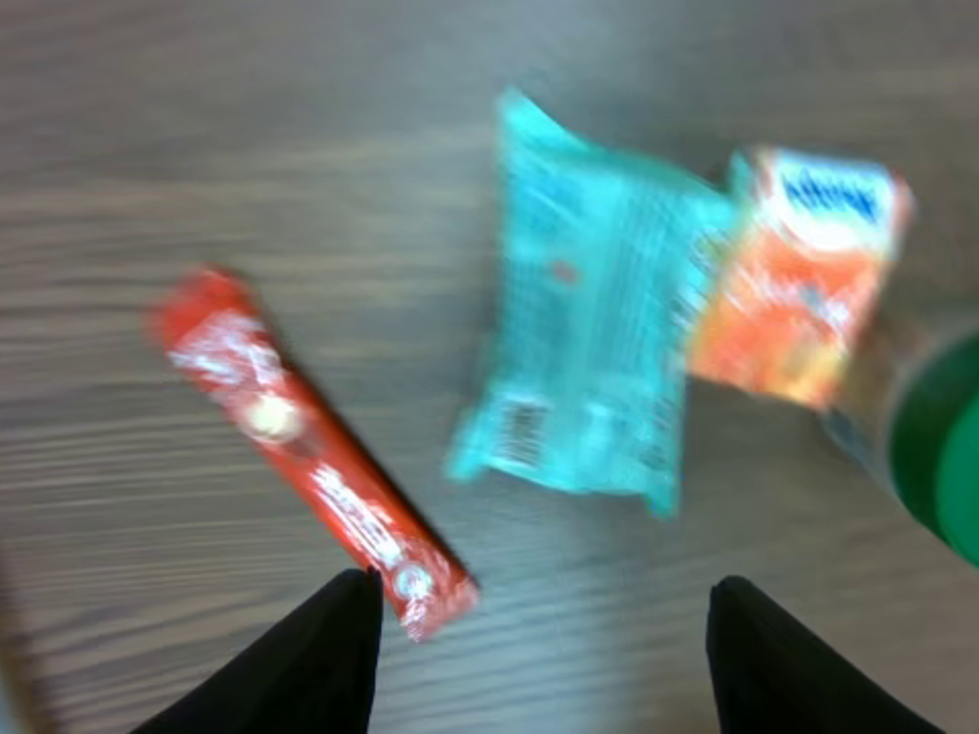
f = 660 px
lateral and vertical gripper move to the teal pouch at pixel (616, 225):
Right by 19mm; up by 27mm
lateral correction for the thin red packet at pixel (221, 349):
Left by 116mm
tool tip to the thin red packet at pixel (221, 349) along axis:
139mm
fingertip plane to the teal pouch at pixel (616, 225):
125mm
